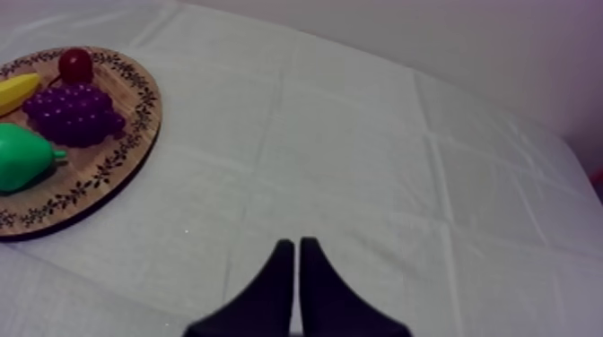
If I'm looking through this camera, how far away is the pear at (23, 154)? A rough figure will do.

Depth: 23 centimeters.

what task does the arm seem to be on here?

probably picking or placing fake fruit

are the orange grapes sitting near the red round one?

The grapes are near the red one, but they're purple, not orange.

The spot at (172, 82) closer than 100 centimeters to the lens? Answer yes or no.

yes

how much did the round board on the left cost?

Can't tell the price of the board from a photo.

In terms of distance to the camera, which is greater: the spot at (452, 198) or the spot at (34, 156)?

The spot at (452, 198) is more distant.

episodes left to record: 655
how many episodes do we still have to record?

655 episodes

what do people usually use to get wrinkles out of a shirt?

an iron or a steamer

